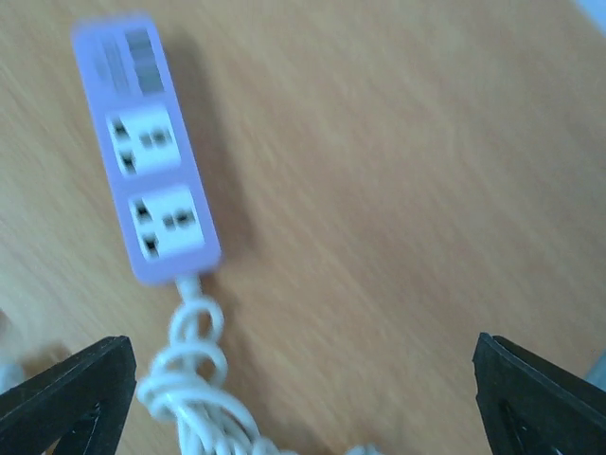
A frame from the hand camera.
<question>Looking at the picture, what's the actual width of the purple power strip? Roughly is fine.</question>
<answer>About 5 centimeters.</answer>
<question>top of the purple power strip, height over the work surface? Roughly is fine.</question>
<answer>About 3 centimeters.</answer>
